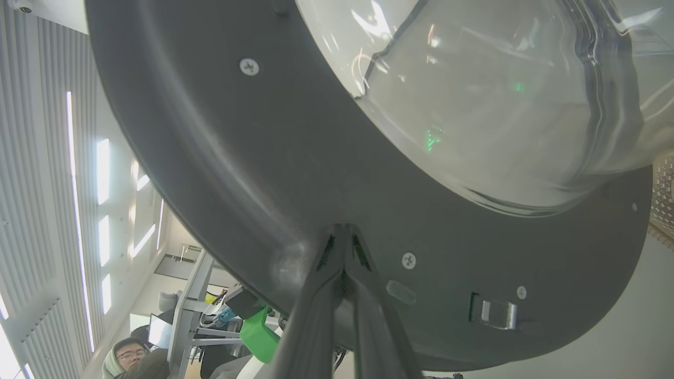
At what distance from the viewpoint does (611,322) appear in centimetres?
41.4

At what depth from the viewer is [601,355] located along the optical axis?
0.408 meters

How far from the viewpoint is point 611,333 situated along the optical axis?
40.8 centimetres

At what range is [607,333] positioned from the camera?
0.413 meters
